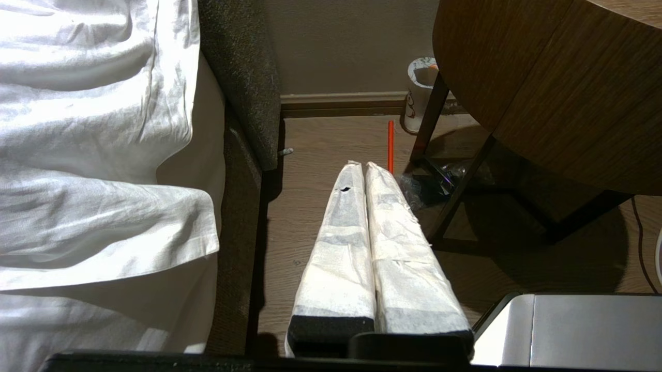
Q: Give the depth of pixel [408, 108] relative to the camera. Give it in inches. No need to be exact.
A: 34
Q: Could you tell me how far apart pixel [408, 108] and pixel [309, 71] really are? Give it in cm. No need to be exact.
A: 27
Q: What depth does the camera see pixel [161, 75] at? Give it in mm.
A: 290
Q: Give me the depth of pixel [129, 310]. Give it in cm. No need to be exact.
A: 24
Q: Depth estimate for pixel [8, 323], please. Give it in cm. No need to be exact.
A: 17
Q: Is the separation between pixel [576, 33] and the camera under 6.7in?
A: Nope
